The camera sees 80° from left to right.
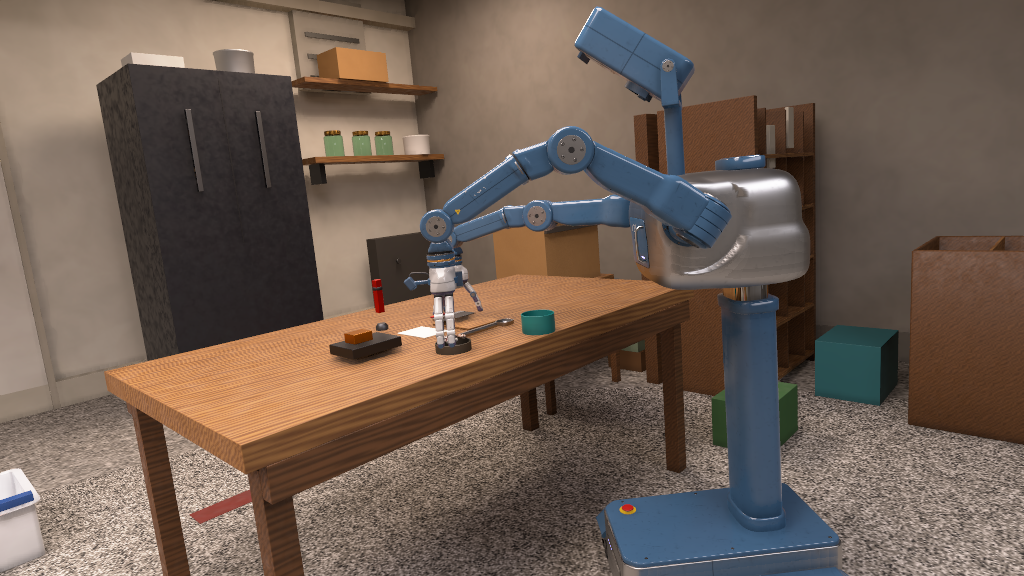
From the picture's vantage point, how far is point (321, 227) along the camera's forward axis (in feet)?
18.193

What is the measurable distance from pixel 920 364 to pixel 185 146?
13.595ft

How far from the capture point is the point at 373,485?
262.0 cm

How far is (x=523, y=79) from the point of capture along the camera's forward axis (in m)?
5.220

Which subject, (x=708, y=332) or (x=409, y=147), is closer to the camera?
(x=708, y=332)

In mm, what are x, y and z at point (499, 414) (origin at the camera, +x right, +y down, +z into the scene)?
(-68, 690, 3322)

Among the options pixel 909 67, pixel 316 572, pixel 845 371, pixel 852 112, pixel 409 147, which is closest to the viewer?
pixel 316 572

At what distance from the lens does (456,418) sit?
152.7 centimetres

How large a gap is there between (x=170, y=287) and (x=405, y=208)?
9.187 feet

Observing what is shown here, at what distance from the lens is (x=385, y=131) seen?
18.250 ft

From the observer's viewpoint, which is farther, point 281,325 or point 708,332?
point 281,325

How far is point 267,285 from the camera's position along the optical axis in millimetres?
4172

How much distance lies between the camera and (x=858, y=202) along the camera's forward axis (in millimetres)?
3642

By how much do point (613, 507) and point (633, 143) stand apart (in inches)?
132.74

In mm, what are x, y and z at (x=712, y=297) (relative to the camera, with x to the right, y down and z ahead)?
(1063, 50, 3228)

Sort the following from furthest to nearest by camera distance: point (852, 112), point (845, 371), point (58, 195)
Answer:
point (58, 195) → point (852, 112) → point (845, 371)

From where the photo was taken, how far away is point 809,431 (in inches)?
109.75

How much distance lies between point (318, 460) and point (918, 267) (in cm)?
259.9

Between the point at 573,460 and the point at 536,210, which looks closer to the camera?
the point at 536,210

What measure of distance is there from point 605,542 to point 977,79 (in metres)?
3.116

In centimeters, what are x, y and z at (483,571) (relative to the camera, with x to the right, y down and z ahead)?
(-9.2, 91.5, 196.4)

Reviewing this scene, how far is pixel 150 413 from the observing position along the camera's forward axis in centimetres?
151.9

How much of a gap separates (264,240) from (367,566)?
272.4 cm
